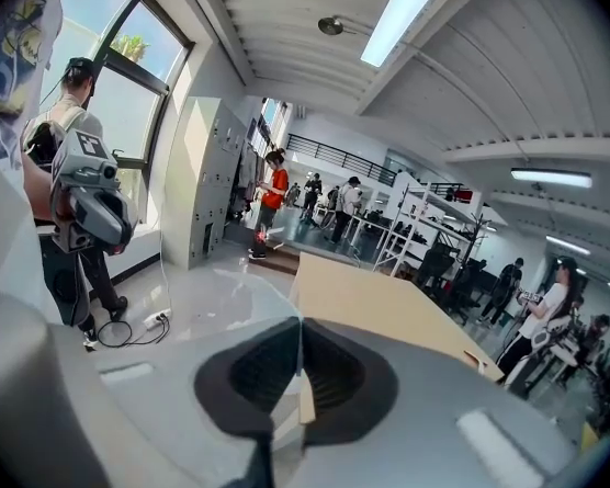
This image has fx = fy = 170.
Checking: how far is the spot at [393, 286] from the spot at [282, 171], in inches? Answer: 70.8 inches
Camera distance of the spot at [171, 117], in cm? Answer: 113.1 centimeters
